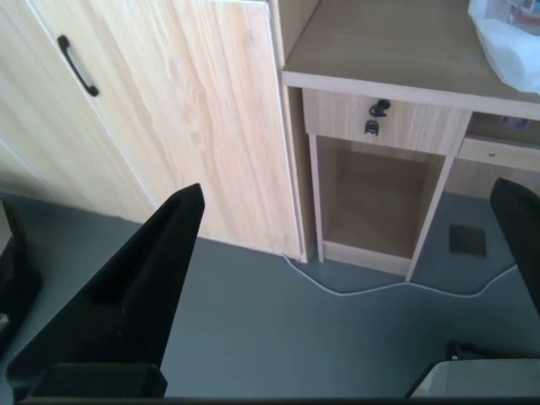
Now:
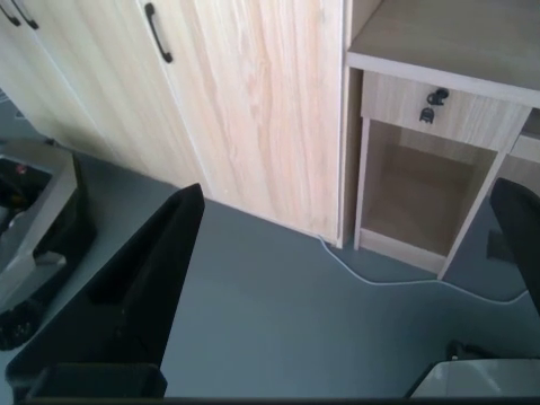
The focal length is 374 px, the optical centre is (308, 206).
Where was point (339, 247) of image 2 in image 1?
[304, 262]
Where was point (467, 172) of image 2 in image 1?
[420, 175]
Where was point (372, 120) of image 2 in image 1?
[318, 136]
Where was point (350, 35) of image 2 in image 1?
[282, 54]
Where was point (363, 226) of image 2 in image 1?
[325, 238]
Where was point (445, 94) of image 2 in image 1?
[387, 105]
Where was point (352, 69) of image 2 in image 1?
[290, 88]
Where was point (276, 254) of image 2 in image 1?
[240, 278]
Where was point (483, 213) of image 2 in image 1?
[441, 213]
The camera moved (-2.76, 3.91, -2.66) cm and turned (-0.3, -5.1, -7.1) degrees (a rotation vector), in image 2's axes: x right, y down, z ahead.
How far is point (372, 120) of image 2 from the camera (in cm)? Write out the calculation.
In image 1: (318, 136)
Lens distortion: small
With the camera's turn undone = (318, 136) rotated by (0.3, 5.1, 7.1) degrees = (360, 137)
Shift in y = 137 - 120 = 17 px
Pixels from centre = 137 - 206 = -69 px
Depth = (focal length * move down - pixels from centre * move ahead) / shift = (374 * 3.91 - (-69) * (-2.66)) / 17 = (1462.34 - 183.54) / 17 = 1278.8 / 17 = 75.2 cm
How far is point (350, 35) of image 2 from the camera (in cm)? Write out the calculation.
In image 1: (282, 54)
Lens distortion: small
With the camera's turn undone = (282, 54) rotated by (0.3, 5.1, 7.1) degrees = (334, 52)
Shift in y = 52 - 35 = 17 px
Pixels from centre = 52 - 206 = -154 px
Depth = (focal length * move down - pixels from centre * move ahead) / shift = (374 * 3.91 - (-154) * (-2.66)) / 17 = (1462.34 - 409.64) / 17 = 1052.7 / 17 = 61.9 cm
